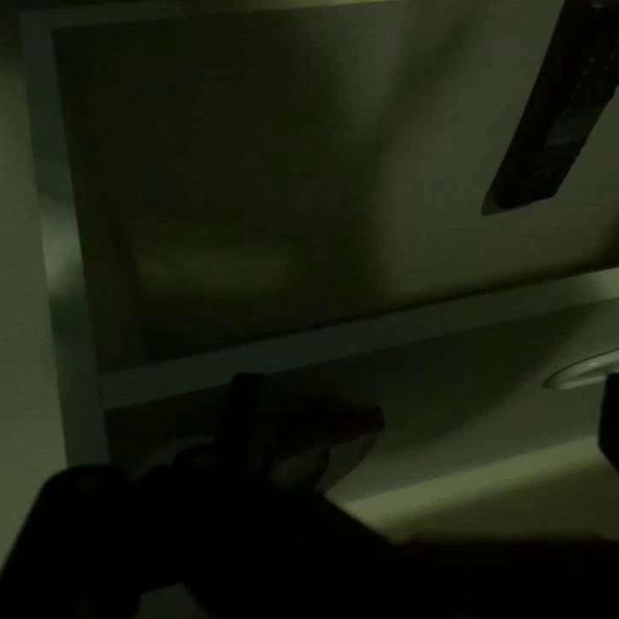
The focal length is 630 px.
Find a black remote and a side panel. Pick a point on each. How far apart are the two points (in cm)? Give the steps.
Black remote: at (563, 121), depth ≈ 41.2 cm
Side panel: at (60, 241), depth ≈ 23.6 cm
Difference across the image ≈ 27.5 cm
Depth difference = 41.2 − 23.6 = 17.6 cm
Straight-line distance = √(difference across the image² + depth difference²) = √(27.5² + 17.6²) = 32.6 cm
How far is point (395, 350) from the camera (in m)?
0.231
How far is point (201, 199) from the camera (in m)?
0.423
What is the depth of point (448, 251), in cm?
59.3
